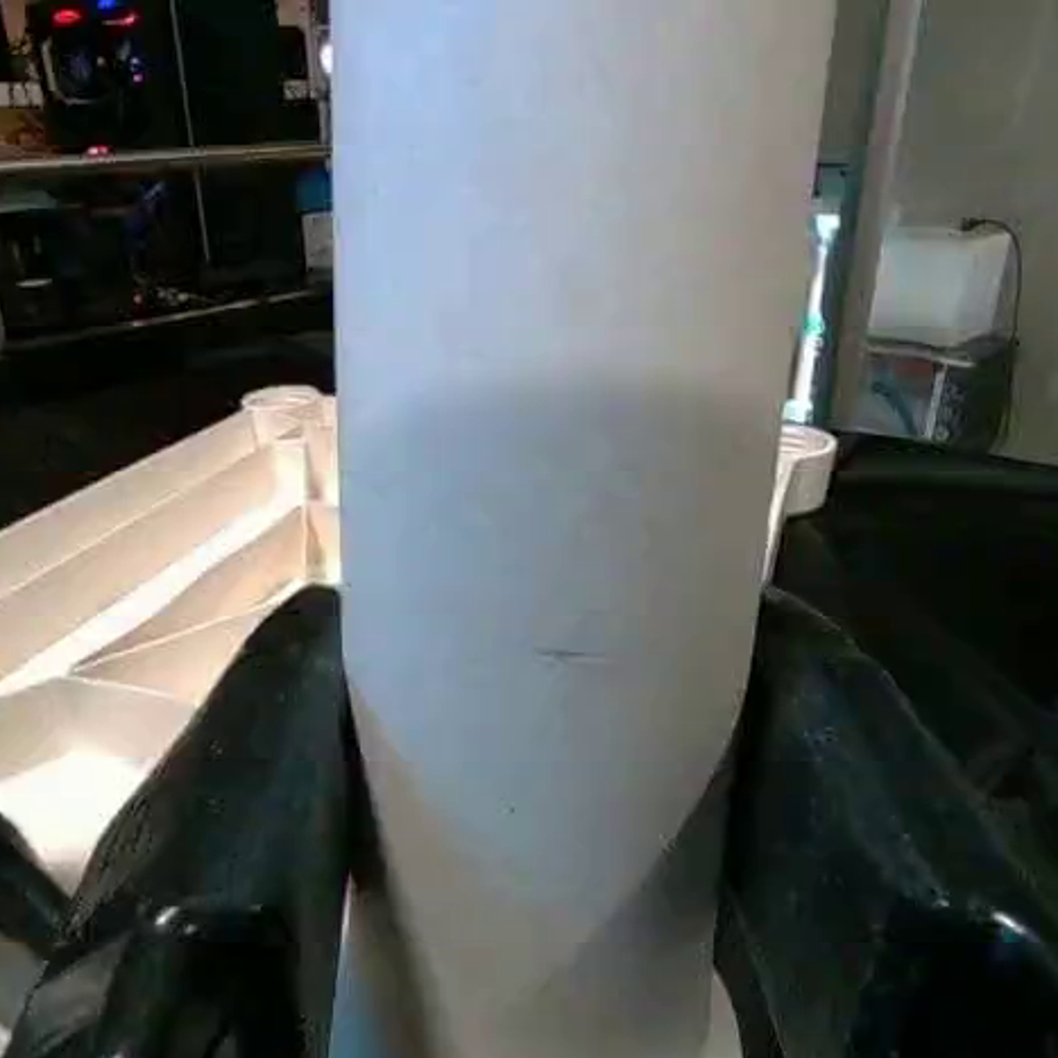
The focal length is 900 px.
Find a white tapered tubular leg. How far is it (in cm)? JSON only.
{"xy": [574, 180], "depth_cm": 6.7}
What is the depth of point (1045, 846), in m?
0.250
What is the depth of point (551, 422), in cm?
7.3
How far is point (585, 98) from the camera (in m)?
0.066
